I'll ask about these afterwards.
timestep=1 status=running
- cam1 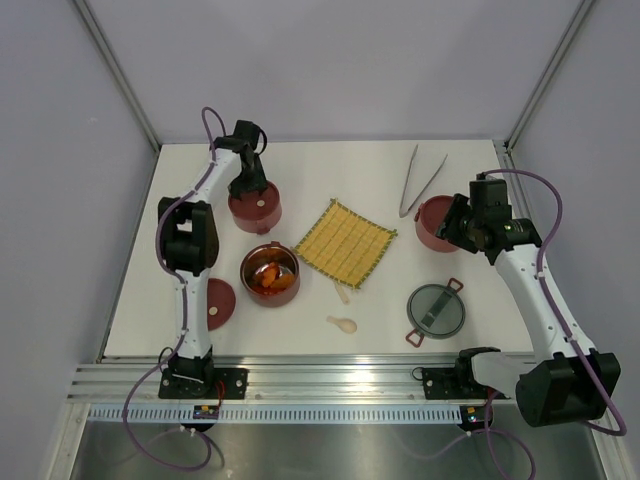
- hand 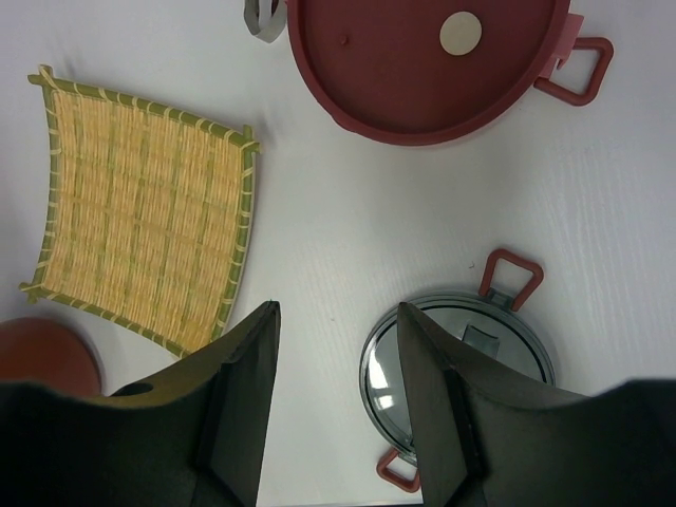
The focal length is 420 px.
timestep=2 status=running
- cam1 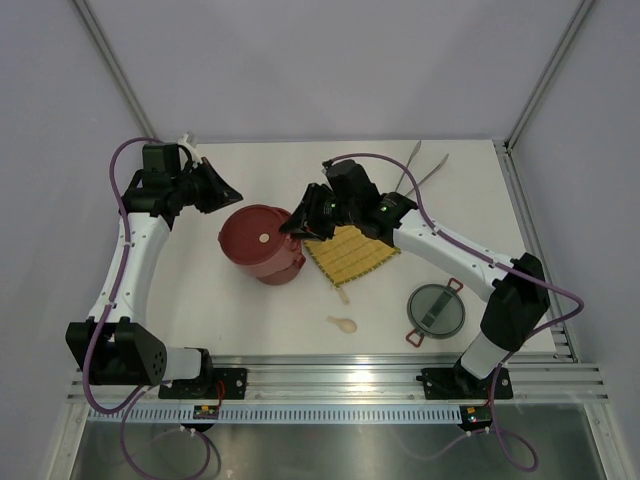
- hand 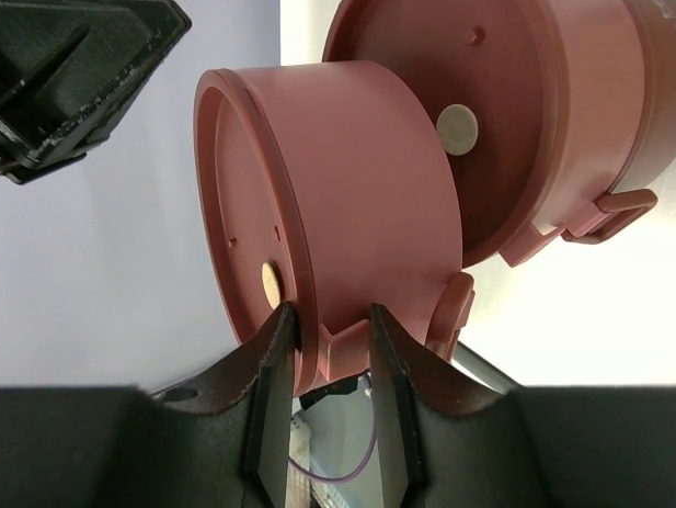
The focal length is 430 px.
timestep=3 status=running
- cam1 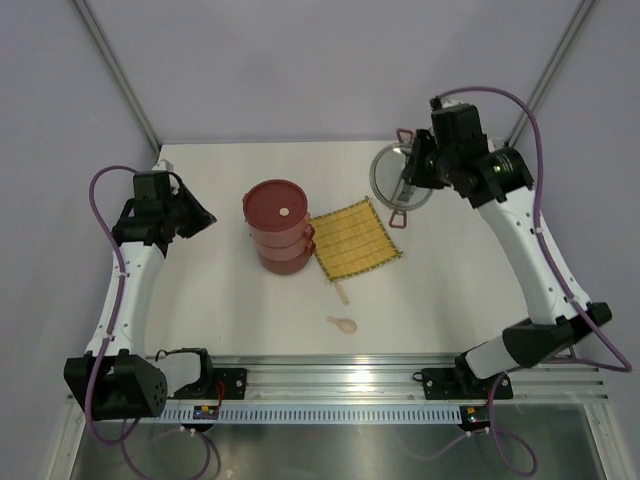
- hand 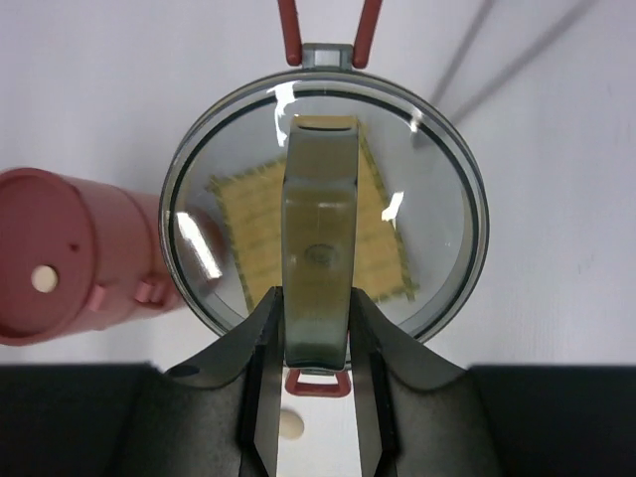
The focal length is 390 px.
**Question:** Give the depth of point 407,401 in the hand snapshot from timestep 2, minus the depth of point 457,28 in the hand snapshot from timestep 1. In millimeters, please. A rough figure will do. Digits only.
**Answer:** -141

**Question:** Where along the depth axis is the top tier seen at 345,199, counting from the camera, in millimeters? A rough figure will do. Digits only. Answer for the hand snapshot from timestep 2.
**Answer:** 134

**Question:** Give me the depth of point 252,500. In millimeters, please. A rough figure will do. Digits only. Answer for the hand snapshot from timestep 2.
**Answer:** 70

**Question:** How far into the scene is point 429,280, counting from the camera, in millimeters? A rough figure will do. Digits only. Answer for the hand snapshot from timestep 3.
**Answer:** 175

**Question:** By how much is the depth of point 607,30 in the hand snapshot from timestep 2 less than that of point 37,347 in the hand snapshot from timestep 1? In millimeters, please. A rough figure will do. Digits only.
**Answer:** 216

